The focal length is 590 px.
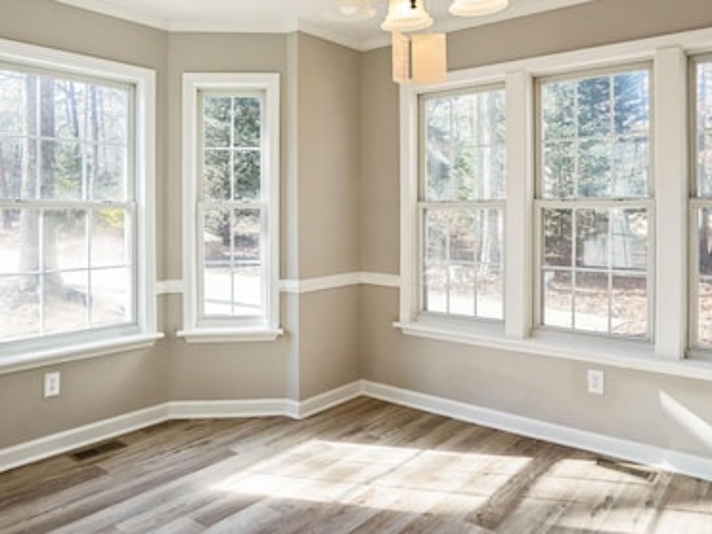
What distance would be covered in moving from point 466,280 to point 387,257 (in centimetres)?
60

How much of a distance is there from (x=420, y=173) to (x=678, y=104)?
65.6 inches

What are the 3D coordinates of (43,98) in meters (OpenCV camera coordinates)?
(-1.80, -0.97, 3.27)

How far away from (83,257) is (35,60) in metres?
1.17

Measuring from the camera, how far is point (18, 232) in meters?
3.25

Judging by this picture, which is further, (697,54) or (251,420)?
(251,420)

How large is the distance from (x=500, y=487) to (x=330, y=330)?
163 cm

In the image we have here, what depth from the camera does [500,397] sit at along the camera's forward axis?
3902mm

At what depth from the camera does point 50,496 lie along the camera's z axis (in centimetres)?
296

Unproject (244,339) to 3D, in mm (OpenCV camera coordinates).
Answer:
(-756, 476, 4011)

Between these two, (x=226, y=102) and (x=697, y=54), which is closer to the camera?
(x=697, y=54)

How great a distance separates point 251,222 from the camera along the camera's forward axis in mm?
4010

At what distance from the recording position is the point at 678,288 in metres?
3.23

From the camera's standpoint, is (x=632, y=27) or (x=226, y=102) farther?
(x=226, y=102)

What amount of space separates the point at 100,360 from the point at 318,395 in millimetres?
1459

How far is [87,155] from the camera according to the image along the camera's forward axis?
11.5ft

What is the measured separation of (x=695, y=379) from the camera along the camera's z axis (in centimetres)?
320

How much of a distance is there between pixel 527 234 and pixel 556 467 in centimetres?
133

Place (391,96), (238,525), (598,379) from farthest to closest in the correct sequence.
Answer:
1. (391,96)
2. (598,379)
3. (238,525)

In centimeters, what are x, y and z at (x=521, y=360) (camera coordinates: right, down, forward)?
(102, 57, 380)

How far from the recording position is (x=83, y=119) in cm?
346

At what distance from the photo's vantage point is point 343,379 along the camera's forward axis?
175 inches

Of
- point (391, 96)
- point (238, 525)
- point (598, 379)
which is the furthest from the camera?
point (391, 96)
